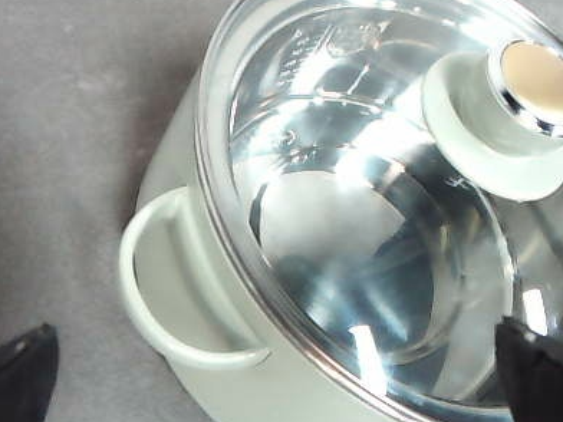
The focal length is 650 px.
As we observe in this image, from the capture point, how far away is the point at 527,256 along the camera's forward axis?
0.38 m

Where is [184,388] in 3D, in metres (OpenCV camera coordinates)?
(-0.051, 0.094, 0.346)

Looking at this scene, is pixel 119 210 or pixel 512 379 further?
pixel 119 210

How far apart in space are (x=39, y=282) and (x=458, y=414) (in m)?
0.22

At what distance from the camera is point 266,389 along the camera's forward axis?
0.26 meters

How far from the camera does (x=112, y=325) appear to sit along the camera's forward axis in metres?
0.35

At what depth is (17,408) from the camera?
0.11 m

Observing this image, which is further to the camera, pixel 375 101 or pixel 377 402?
pixel 375 101

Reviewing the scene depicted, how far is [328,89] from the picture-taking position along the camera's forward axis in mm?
380

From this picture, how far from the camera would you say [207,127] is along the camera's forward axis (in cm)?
25.2

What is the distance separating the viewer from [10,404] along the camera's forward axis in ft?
0.36

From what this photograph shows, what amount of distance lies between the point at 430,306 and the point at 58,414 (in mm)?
223

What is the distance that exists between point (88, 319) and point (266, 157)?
14.1 cm

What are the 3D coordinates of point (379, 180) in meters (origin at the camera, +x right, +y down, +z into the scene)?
(0.065, -0.020, 0.430)

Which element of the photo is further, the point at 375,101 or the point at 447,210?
the point at 447,210

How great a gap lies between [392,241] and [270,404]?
18.5cm

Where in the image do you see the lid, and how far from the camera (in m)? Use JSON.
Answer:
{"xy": [440, 195], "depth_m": 0.416}

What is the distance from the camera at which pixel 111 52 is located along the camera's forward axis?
42.8 cm
